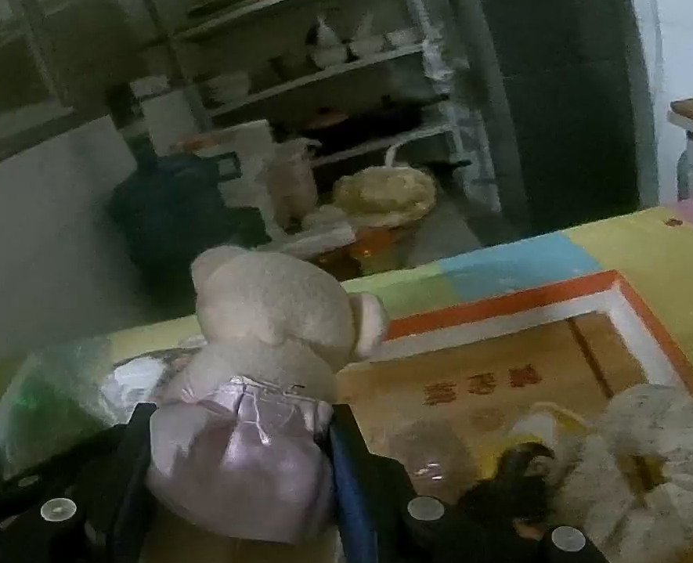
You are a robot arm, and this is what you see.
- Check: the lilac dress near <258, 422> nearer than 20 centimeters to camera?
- yes
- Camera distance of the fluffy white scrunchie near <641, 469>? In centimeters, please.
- about 20.1 centimeters
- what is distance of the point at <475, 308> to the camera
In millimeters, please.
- about 318 millimeters
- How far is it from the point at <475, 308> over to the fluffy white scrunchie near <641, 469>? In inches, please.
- about 6.1 inches
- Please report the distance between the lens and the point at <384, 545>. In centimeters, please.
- about 7.2 centimeters
